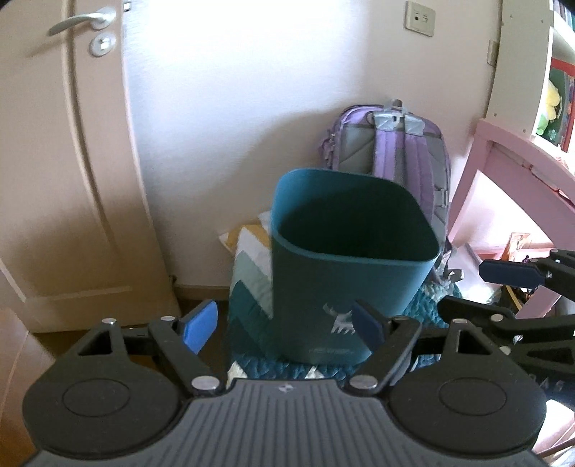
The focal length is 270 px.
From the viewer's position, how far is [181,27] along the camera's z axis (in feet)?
1.434

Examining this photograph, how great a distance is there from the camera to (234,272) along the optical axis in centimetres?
63.2

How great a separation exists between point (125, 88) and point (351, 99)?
1.715ft

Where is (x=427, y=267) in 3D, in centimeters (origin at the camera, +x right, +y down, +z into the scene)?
(16.2, 3.2, 27.5)

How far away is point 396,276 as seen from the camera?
28.1 centimetres

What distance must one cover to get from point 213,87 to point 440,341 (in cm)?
64.6

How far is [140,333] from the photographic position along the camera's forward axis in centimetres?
8.5

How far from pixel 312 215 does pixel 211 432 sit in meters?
0.458

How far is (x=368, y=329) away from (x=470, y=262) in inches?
38.37

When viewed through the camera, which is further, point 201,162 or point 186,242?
point 186,242

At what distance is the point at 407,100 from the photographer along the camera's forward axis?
0.579 m

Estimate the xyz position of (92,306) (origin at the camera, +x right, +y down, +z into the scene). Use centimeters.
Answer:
(-67.6, 23.7, 74.8)

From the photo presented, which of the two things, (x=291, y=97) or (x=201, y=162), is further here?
(x=201, y=162)

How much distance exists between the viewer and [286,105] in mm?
588

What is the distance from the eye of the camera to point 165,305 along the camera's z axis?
2.845 feet

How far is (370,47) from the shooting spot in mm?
495

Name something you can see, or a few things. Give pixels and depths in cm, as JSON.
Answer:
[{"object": "purple backpack", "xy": [395, 151], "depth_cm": 55.1}, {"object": "teal waste bin", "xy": [323, 280], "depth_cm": 29.4}, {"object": "teal patterned rug", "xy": [248, 287], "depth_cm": 59.4}]

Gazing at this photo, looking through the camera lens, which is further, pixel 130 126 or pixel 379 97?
pixel 379 97
